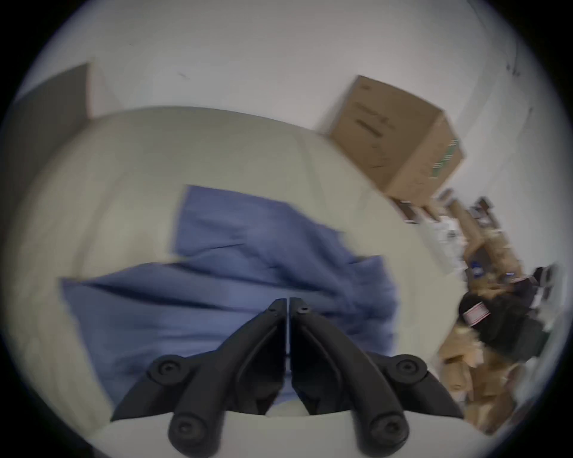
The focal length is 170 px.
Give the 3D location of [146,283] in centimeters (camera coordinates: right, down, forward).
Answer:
(-18.4, 7.0, 16.5)

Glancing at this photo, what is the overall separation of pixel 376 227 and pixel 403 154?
0.391m

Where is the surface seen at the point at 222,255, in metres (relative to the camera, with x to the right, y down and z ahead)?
(-0.095, 0.039, 0.238)

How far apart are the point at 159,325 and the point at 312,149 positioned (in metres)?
0.788

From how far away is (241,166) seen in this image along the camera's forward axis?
42.2 centimetres

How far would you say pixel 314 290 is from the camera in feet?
0.865

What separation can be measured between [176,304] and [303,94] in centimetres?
105.8

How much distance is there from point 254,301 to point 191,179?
0.950 feet

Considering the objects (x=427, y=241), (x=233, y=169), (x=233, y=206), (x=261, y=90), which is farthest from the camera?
(x=261, y=90)

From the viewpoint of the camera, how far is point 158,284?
0.172 m

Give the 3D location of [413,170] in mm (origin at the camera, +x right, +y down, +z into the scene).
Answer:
(564, -266, 593)

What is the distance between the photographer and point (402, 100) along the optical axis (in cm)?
50.9

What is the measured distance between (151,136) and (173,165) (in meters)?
0.221

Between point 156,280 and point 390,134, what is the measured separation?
933 millimetres

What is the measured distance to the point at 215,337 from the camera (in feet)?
0.556

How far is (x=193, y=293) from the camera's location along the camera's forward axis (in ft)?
0.616

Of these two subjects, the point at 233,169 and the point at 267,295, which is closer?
the point at 267,295

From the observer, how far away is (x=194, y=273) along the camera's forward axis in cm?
20.5

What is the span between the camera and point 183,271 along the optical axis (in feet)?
0.651

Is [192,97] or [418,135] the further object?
[192,97]

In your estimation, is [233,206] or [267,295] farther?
[233,206]

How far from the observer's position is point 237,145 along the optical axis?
496 millimetres

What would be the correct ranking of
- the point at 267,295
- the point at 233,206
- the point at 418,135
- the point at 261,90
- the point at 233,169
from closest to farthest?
1. the point at 267,295
2. the point at 233,206
3. the point at 233,169
4. the point at 418,135
5. the point at 261,90
